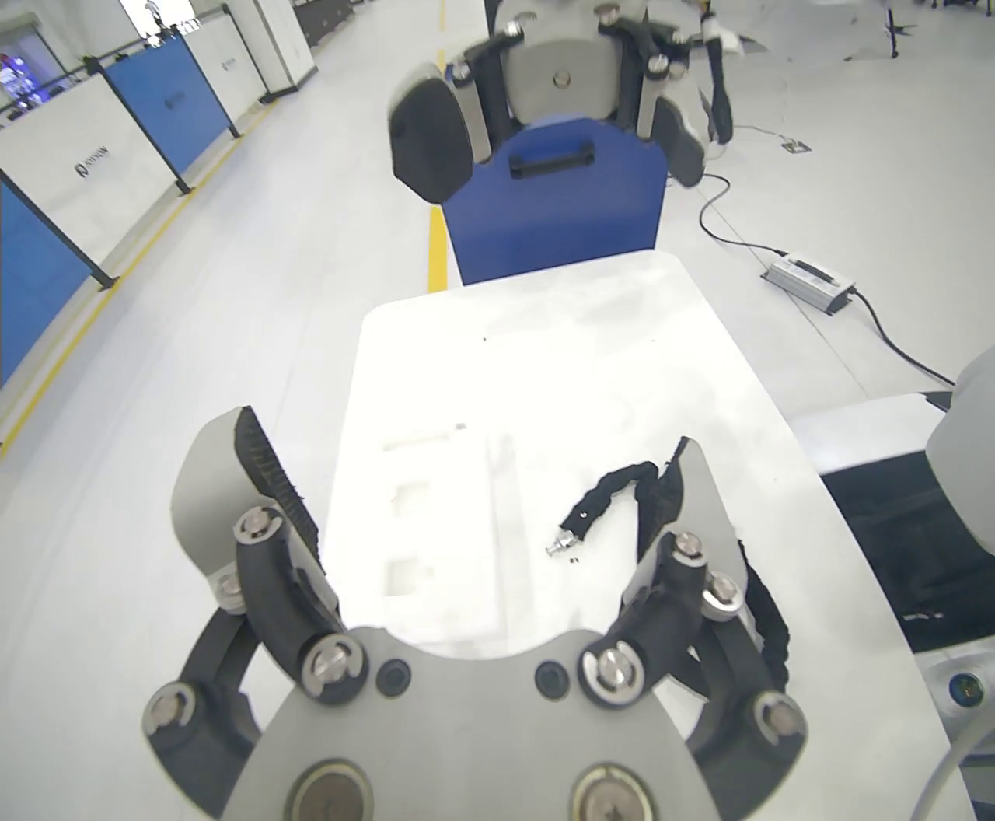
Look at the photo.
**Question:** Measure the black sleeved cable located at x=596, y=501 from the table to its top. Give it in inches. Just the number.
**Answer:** 0.6

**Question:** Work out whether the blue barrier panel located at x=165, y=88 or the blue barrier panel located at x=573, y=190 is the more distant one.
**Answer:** blue barrier panel located at x=165, y=88

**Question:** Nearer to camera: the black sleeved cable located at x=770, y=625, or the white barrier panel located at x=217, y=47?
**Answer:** black sleeved cable

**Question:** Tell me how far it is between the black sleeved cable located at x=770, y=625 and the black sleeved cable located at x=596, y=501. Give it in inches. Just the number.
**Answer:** 7.6

